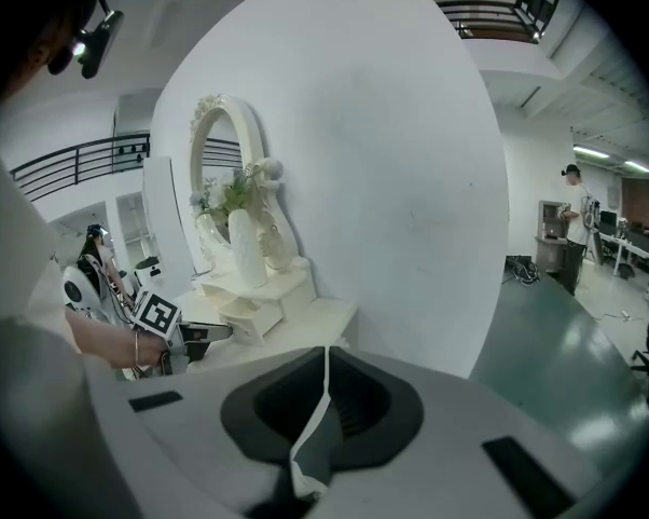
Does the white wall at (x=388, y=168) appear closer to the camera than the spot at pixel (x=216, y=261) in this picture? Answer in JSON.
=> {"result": true}
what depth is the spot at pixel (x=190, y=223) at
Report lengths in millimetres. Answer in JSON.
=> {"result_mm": 1026}
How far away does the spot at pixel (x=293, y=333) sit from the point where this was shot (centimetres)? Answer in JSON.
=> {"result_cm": 34.2}
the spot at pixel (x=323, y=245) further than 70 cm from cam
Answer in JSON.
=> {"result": false}
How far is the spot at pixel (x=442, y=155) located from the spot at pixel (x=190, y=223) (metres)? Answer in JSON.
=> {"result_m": 1.472}
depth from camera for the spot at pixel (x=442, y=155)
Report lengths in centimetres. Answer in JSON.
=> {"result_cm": 22.7}
